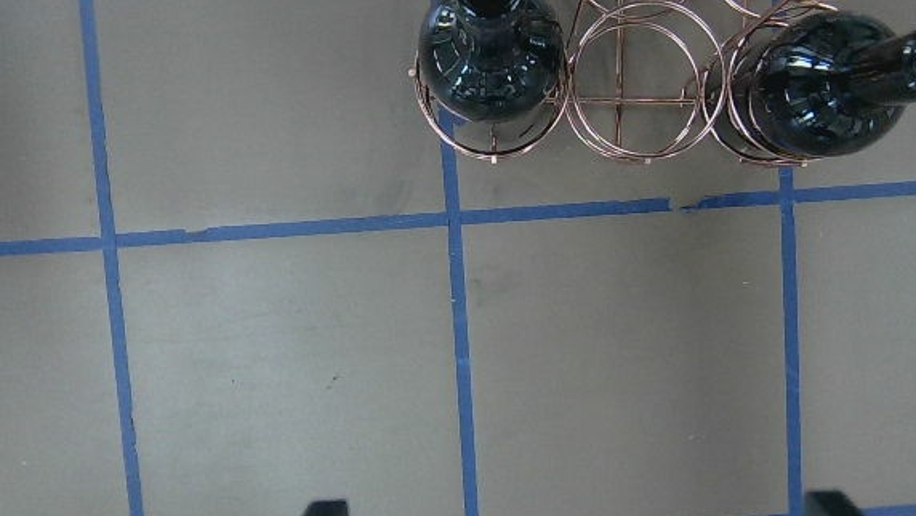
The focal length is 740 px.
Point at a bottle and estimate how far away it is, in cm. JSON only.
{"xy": [489, 53], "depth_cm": 32.4}
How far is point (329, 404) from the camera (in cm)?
53.7
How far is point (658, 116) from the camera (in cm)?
52.5
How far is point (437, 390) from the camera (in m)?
0.537
